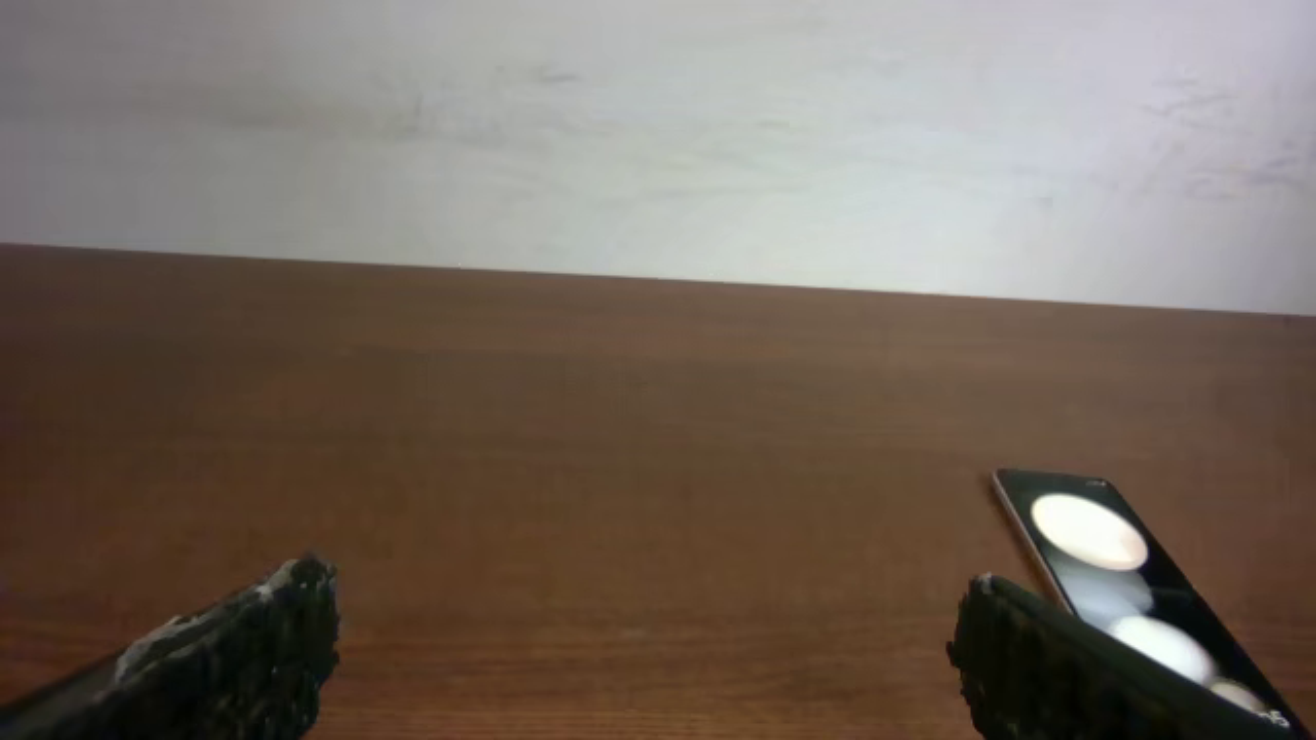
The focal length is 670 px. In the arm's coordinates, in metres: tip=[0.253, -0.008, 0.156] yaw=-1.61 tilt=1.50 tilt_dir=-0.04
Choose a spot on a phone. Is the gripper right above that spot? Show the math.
Phone: at (1121, 586)
Spot straight below the gripper: below the image
Offset right in the image ≈ 0.240 m
Offset up in the image ≈ 0.166 m
Image right, in the arm's axes = (cos(yaw), sin(yaw)) = (cos(-1.61), sin(-1.61)) = (-0.039, -0.999)
Image up, in the arm's axes = (-sin(yaw), cos(yaw)) = (0.999, -0.039)
Move = offset right * image right + offset up * image up = 0.240 * (-0.039, -0.999) + 0.166 * (0.999, -0.039) = (0.156, -0.246) m
Target = tip + move = (0.253, -0.008) + (0.156, -0.246) = (0.409, -0.254) m
Distance to move = sqrt(0.156^2 + (-0.246)^2) = 0.291 m
Lined up (within 0.02 m)? 0.291 >= 0.02, so no
